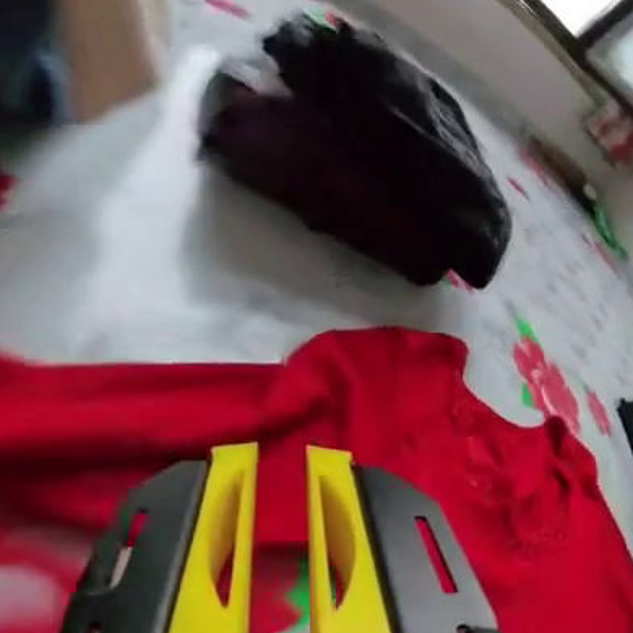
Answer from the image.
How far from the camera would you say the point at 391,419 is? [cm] ~36.4 centimeters.
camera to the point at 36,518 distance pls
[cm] ~19.4 centimeters.
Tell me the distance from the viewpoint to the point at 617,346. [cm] ~111.1 centimeters.
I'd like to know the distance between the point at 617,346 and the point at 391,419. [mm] ~1063 millimeters.
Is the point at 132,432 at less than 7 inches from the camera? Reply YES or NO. NO.
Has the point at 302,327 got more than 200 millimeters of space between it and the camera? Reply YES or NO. YES.
